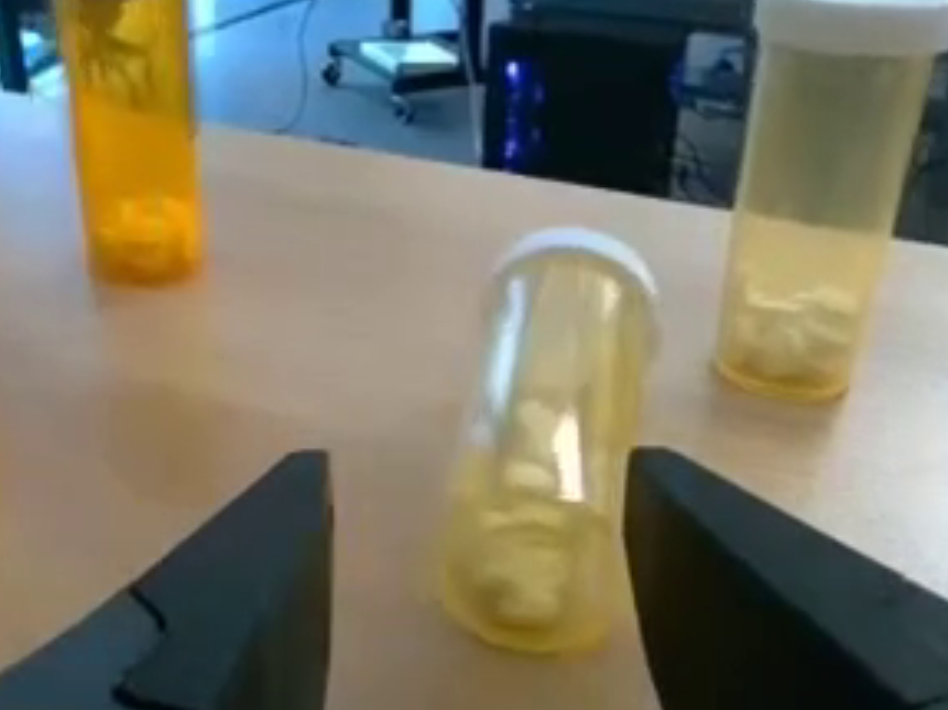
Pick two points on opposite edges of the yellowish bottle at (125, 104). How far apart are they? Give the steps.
Real size: about 2.2 cm
Endpoints: (72, 108), (194, 100)
Size in pixels = sqrt((194 - 72)^2 + (108 - 100)^2) = 122 px
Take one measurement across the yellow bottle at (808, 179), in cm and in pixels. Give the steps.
Real size: about 2.2 cm
Endpoints: (744, 167), (899, 198)
Size in pixels = sqrt((899 - 744)^2 + (198 - 167)^2) = 158 px
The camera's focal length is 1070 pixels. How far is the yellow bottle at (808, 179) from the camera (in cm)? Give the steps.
Depth = focal length * real size / size in pixels = 1070 * 2.2 / 158 = 14.9 cm
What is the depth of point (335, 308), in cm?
19.8
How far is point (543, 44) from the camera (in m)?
2.721
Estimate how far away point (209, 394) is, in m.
0.170
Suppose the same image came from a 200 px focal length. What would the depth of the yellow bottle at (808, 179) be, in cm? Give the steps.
Depth = focal length * real size / size in pixels = 200 * 2.2 / 158 = 2.8 cm
